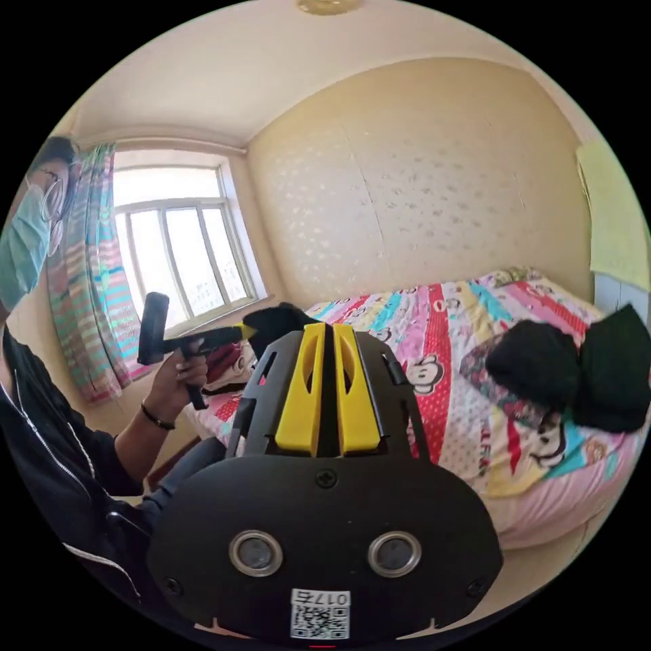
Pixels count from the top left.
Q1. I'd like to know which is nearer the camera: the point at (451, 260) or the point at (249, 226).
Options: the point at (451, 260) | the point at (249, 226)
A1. the point at (451, 260)

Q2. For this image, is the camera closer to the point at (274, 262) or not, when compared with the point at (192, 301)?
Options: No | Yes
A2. No

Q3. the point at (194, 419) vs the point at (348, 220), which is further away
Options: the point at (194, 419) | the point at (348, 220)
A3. the point at (348, 220)

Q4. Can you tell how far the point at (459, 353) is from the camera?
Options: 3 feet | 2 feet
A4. 2 feet

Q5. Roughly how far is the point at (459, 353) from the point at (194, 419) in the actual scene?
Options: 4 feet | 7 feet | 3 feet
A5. 4 feet

